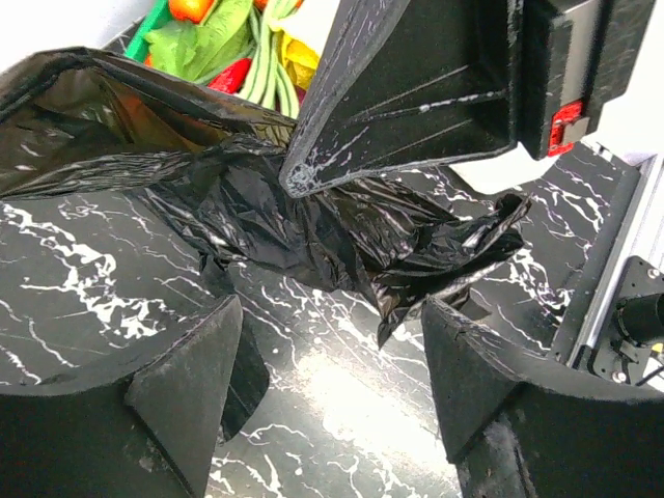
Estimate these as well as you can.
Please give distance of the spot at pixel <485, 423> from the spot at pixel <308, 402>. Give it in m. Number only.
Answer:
0.377
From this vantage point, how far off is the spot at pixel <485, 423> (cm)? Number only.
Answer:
9.1
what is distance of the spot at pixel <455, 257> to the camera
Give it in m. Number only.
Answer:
0.232
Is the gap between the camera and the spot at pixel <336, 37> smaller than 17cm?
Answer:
Yes.
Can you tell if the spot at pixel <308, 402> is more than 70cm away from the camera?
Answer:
No.
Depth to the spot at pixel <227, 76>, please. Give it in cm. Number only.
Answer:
46.3
